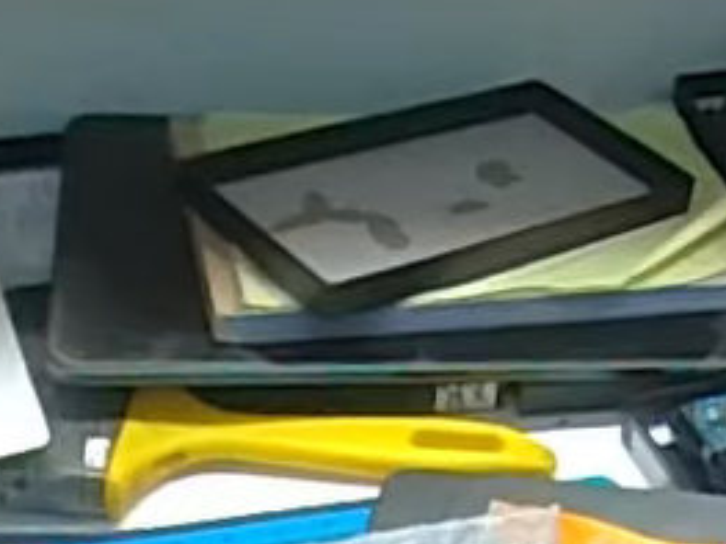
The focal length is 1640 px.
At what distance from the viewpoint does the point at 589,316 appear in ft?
1.89

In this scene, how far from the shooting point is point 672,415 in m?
0.56

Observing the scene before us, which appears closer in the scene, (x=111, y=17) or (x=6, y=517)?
(x=6, y=517)

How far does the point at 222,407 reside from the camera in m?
0.57

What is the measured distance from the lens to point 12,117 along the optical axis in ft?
2.31

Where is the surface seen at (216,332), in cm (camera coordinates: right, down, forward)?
(-4.8, 2.0, 55.0)

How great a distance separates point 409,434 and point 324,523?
0.05 meters

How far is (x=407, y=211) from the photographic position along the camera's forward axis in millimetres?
605

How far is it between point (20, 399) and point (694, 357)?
22.8 centimetres

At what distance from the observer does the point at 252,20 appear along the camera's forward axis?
0.73 metres

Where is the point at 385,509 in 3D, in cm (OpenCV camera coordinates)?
(0.7, 7.6, 52.1)

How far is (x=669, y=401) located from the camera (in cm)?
55.8

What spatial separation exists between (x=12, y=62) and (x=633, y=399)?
30.0 cm

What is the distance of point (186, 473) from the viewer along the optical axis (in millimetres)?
544

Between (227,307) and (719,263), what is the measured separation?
0.18 metres

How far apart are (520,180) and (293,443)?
151 mm

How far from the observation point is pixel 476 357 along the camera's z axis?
0.57 metres

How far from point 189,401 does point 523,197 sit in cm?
15.1

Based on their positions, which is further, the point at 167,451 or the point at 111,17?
the point at 111,17

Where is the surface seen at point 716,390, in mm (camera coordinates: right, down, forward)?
(124, 42, 564)
